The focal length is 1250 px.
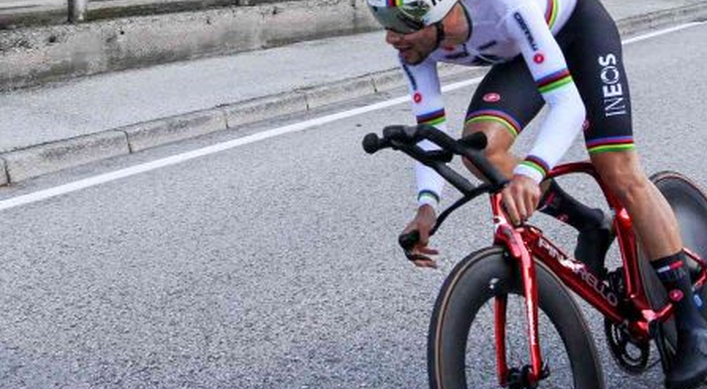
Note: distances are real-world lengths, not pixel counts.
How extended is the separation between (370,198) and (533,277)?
408 cm

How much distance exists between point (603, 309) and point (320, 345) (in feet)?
4.40

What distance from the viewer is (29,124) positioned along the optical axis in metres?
8.99

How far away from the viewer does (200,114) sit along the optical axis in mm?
9446

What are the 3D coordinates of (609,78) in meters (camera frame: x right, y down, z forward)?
(0.85, -0.38, 4.14)

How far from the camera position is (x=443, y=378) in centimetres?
322

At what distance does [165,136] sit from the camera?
9094mm

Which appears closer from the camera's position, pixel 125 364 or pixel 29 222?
pixel 125 364

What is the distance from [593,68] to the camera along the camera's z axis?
415cm

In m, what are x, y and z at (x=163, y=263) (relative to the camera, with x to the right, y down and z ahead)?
(-0.93, 0.34, 6.14)

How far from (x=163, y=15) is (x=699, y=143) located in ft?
17.2

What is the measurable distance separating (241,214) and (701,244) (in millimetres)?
3134

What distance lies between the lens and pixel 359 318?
5.32 metres

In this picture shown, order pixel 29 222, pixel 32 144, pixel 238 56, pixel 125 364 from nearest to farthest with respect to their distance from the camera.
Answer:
pixel 125 364, pixel 29 222, pixel 32 144, pixel 238 56

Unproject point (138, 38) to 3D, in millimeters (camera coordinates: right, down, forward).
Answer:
(-1955, -1415, 11426)

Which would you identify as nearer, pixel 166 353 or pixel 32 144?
pixel 166 353

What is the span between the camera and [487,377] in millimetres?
3607

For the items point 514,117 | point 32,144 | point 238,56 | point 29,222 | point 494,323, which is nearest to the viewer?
point 494,323

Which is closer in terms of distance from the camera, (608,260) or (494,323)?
(494,323)

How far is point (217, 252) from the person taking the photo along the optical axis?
20.7ft

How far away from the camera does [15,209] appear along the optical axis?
23.6ft

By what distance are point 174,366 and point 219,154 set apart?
4.00 meters

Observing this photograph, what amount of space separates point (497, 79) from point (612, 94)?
0.39 m
